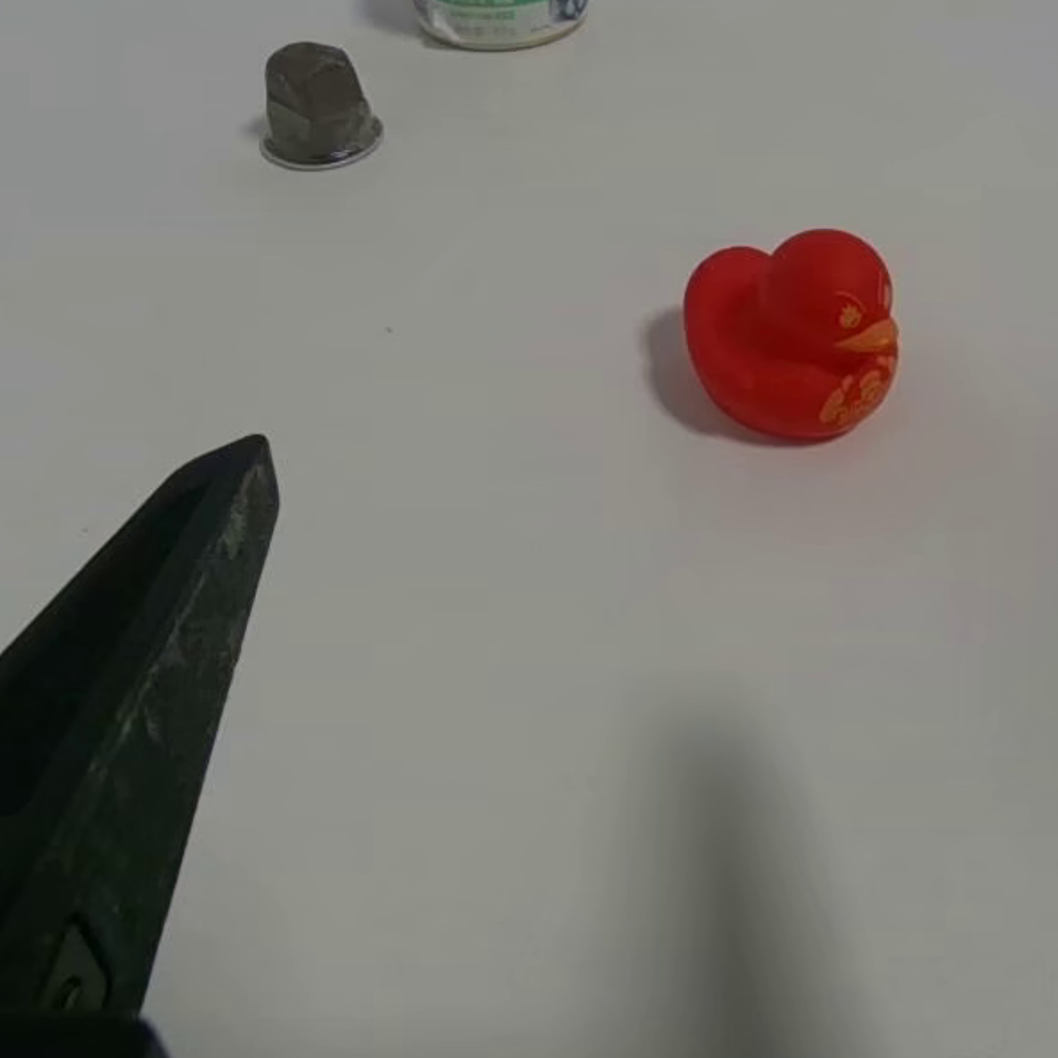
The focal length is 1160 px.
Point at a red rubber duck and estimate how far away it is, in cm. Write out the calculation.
Location: (789, 329)
Edge pixels: (692, 362), (893, 319)
Size in the image = √((893 − 692)² + (362 − 319)²) = 206 px
Physical size ≈ 4.3 cm
Depth = focal length × physical size ÷ size in the image = 1160 × 4.3 ÷ 206 = 24.2 cm
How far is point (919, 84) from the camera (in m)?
0.362
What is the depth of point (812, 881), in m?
0.184
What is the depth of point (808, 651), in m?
0.215
